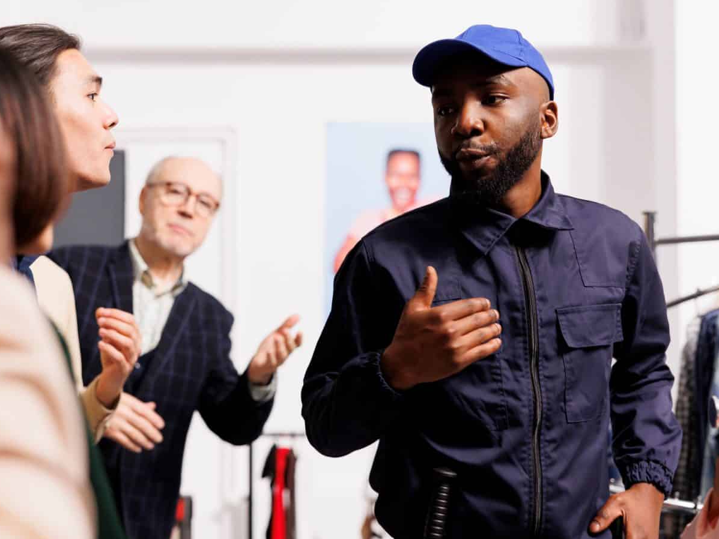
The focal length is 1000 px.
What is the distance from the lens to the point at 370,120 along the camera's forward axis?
511 cm

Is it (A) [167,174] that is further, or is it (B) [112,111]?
(A) [167,174]

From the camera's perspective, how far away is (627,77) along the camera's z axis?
5.12 metres

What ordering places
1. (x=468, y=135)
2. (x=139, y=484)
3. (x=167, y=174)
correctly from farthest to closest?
(x=167, y=174)
(x=139, y=484)
(x=468, y=135)

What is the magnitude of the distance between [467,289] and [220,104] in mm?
3683

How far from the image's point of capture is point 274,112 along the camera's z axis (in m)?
5.09

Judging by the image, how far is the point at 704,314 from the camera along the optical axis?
356 cm

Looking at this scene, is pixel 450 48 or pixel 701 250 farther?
pixel 701 250

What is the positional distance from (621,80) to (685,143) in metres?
0.54

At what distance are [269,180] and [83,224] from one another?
0.95 metres

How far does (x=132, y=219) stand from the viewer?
4940 mm

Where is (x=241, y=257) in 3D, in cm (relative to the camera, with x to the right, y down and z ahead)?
(-59, -6, 497)

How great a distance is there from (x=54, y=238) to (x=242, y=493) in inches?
61.5

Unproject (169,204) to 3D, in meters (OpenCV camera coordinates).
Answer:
(-0.61, -0.21, 3.21)

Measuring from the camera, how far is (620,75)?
5.13 meters

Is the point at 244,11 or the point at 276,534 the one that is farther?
the point at 244,11

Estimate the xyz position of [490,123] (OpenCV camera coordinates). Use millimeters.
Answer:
(213, -237, 1643)

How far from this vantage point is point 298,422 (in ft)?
16.2

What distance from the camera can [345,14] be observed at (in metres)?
5.15

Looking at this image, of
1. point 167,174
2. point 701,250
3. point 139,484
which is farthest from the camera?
point 701,250

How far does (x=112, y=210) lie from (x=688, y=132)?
2.80 m

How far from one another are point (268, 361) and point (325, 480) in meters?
2.41

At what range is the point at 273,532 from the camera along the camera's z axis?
3.52 meters
